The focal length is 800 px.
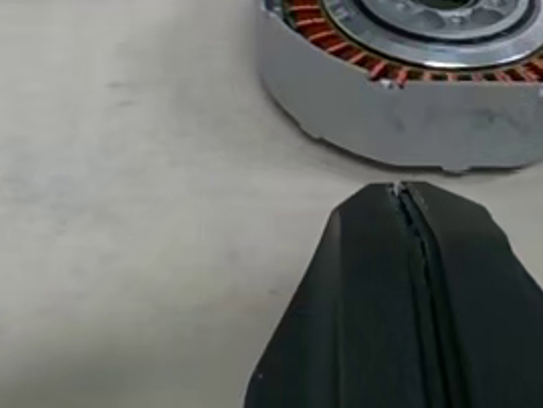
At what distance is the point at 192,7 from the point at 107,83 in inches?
1.56

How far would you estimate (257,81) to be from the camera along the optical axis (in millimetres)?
203

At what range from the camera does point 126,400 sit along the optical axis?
14.2cm

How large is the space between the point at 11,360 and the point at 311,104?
0.080 m

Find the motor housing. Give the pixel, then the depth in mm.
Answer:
(441, 47), 174 mm

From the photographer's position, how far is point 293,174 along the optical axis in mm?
180

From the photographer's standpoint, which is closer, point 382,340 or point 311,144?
point 382,340

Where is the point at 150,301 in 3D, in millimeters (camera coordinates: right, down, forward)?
(-23, 19, 157)

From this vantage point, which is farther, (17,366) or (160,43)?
(160,43)

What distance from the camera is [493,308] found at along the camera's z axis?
70mm

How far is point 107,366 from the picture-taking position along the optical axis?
0.147m

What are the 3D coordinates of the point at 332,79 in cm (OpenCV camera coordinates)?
(1.3, -2.6, 16.7)

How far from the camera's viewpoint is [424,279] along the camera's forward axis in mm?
74

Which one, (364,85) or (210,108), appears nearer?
(364,85)

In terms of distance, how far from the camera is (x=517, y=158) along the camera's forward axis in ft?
0.566

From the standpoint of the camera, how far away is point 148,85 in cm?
20.3

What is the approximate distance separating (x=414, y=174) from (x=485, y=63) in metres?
0.029
